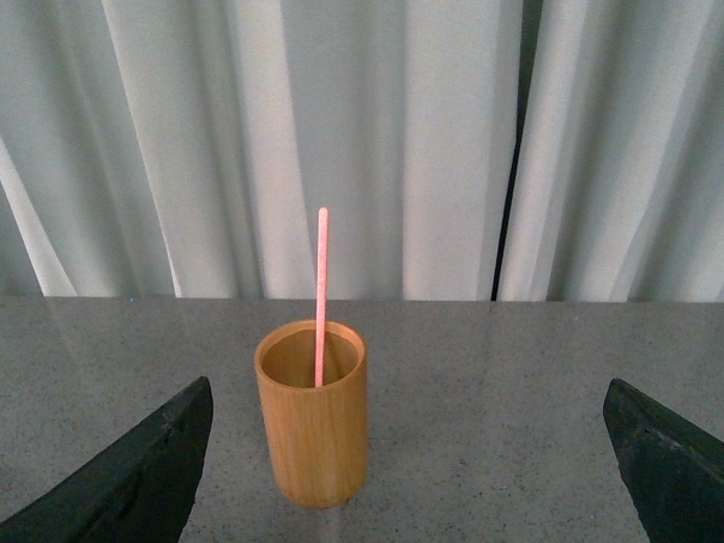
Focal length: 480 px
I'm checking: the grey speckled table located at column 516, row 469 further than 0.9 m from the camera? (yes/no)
no
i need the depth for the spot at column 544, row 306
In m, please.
0.631 m
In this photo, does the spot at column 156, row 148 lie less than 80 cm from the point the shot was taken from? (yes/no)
yes
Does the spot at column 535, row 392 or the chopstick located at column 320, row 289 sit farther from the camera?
the spot at column 535, row 392
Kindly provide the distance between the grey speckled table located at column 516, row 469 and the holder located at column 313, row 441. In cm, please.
18.9 cm
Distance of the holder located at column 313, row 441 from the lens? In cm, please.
33.4 cm
